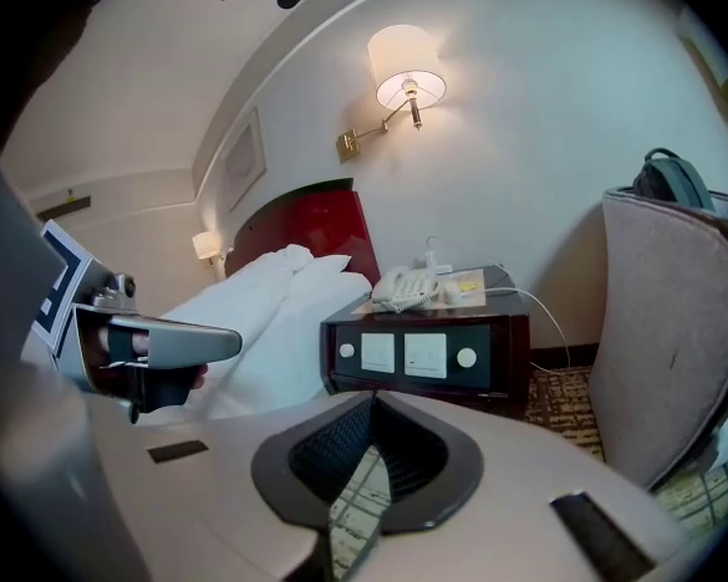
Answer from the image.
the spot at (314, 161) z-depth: 0.896 m.
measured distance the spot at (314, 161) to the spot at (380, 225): 0.541 m.
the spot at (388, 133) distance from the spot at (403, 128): 0.069 m.
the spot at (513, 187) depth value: 0.503 m.
